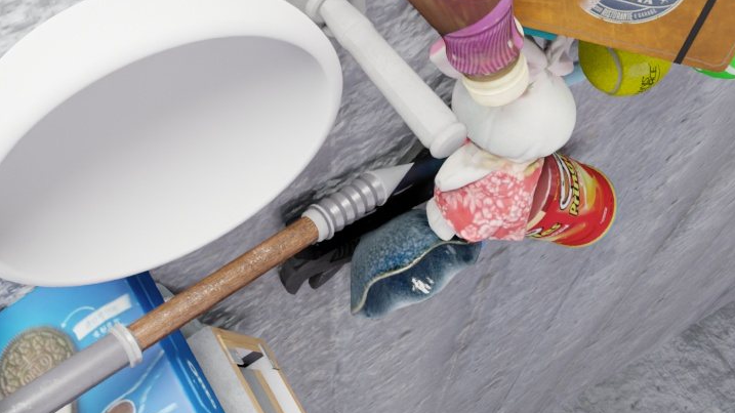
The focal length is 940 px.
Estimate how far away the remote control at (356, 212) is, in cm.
67.3
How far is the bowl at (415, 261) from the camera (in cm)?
71.6
